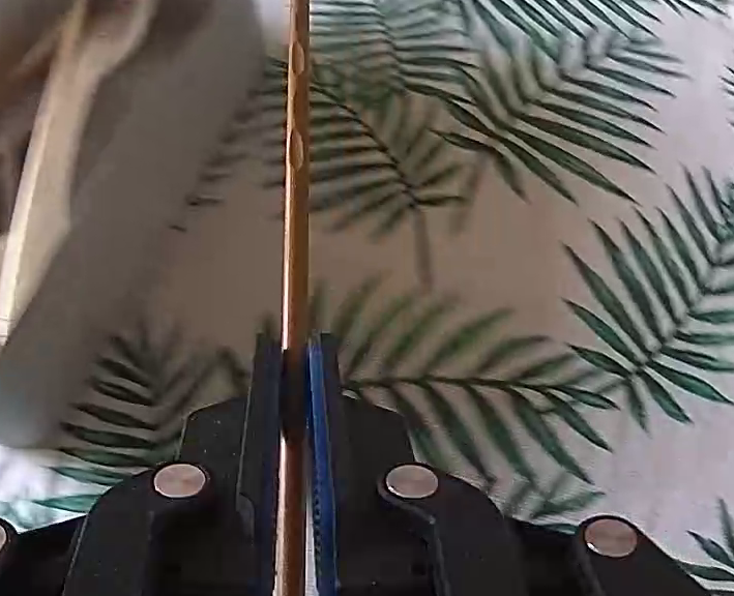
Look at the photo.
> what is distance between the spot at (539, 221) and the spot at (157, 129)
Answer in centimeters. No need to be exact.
~14 centimeters
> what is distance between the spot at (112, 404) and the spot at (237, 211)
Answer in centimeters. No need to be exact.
~8 centimeters
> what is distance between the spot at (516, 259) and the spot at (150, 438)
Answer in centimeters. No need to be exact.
~13 centimeters
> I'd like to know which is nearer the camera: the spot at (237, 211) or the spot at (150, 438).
The spot at (150, 438)
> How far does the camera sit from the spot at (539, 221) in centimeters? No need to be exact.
~22 centimeters
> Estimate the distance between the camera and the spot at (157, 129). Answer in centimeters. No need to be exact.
~19 centimeters
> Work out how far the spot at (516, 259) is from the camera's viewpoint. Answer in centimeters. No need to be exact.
~22 centimeters
